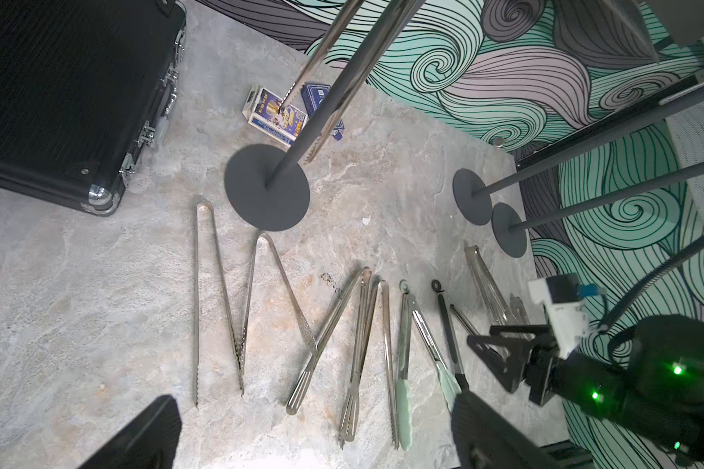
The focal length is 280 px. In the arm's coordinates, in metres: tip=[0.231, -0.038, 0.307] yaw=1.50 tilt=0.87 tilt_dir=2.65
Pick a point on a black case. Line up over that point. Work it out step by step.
Black case: at (52, 73)
Going straight down, the gripper lands at: (211, 354)
Gap right in the image ≈ -0.204 m
Gap up in the image ≈ 0.283 m
Image right, in the arm's axes = (cos(yaw), sin(yaw)) = (cos(1.50), sin(1.50)) = (0.071, 0.997)
Image up, in the arm's axes = (-sin(yaw), cos(yaw)) = (-0.997, 0.071)
Move = gap right · image right + gap up · image up = -0.204 · (0.071, 0.997) + 0.283 · (-0.997, 0.071) = (-0.297, -0.183) m
Target = tip + move = (0.231, -0.038) + (-0.297, -0.183) = (-0.066, -0.221) m
Length of the move = √((-0.297)² + (-0.183)²) = 0.349 m
Lined up already (within 0.02 m)? 0.349 ≥ 0.02, so no
